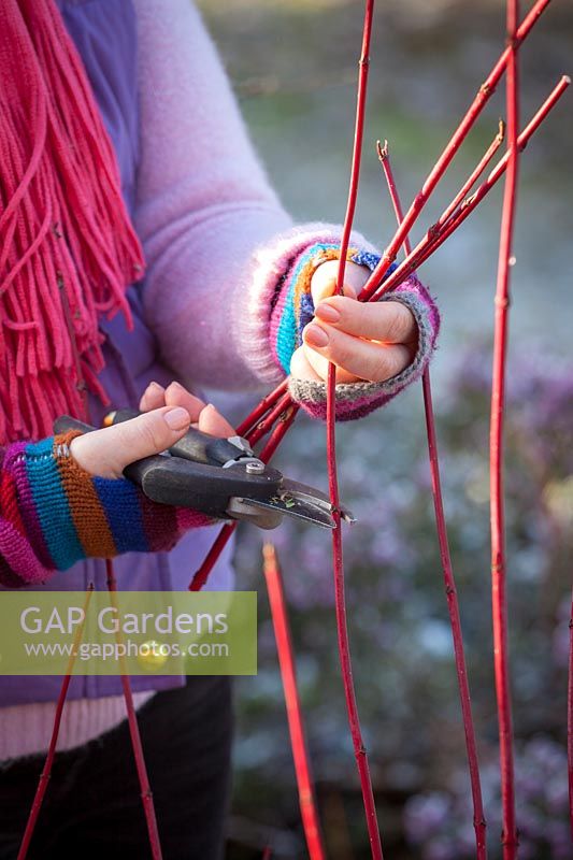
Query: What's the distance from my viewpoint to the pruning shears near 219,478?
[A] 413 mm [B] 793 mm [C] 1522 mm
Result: B
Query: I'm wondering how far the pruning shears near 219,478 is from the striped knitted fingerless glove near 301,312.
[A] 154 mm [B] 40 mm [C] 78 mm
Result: A
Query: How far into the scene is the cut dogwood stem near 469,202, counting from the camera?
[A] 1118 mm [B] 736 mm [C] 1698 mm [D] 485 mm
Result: B
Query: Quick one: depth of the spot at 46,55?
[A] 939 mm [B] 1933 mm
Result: A
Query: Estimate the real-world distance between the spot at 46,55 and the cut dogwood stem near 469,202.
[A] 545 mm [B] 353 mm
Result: B
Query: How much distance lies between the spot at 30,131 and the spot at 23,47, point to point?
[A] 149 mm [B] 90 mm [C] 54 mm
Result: C
